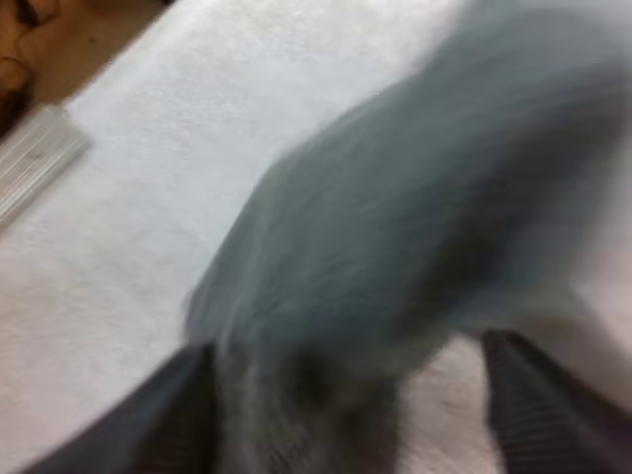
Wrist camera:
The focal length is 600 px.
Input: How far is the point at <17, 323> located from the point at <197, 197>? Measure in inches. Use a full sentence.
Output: The actual distance between the point at <17, 323> and the point at <197, 197> is close to 7.2 inches.
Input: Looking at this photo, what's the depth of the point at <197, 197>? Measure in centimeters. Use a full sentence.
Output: The point at <197, 197> has a depth from the camera of 51.2 centimeters.
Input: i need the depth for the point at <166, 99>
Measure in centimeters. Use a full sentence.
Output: The point at <166, 99> appears at a camera distance of 57.3 centimeters.
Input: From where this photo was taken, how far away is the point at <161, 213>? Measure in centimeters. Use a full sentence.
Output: Along the camera's viewing axis, the point at <161, 213> is 51.5 centimeters out.
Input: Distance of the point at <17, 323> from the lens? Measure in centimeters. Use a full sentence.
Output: The z-distance from the camera to the point at <17, 323> is 50.7 centimeters.
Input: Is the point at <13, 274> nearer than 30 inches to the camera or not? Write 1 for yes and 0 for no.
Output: 1
